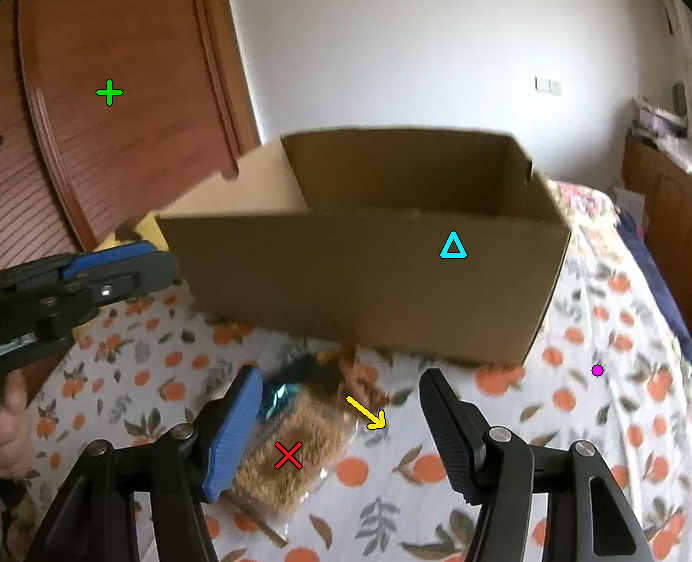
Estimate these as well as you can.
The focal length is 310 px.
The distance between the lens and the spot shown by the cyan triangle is 156 mm.
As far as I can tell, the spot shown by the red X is 162 mm from the camera.
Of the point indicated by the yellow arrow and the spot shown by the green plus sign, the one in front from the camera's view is the point indicated by the yellow arrow.
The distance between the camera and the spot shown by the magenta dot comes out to 182 mm.
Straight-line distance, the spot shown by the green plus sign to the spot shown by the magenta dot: 1084 mm.
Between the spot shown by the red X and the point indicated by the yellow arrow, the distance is 66 mm.
